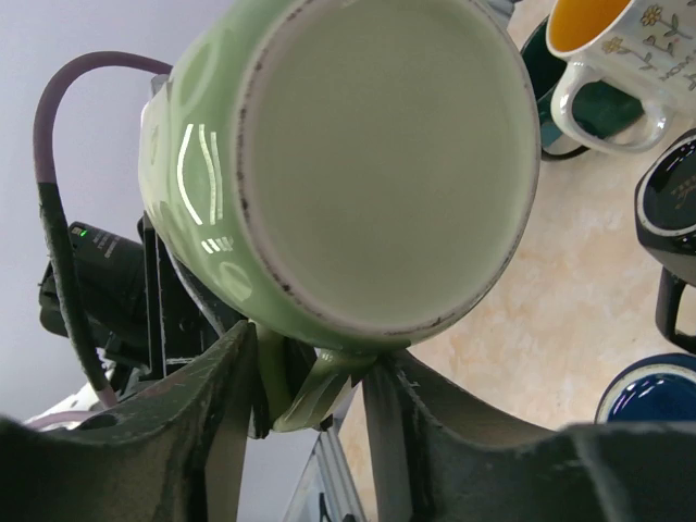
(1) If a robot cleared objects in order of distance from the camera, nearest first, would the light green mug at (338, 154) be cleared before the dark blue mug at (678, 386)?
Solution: yes
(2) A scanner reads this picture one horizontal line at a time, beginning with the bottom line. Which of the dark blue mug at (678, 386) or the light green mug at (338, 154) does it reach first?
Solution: the dark blue mug
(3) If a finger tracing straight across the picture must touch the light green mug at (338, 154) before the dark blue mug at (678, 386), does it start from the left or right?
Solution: left
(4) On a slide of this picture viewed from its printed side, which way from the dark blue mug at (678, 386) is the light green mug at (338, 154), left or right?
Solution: left
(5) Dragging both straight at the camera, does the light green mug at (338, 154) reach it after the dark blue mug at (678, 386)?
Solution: no
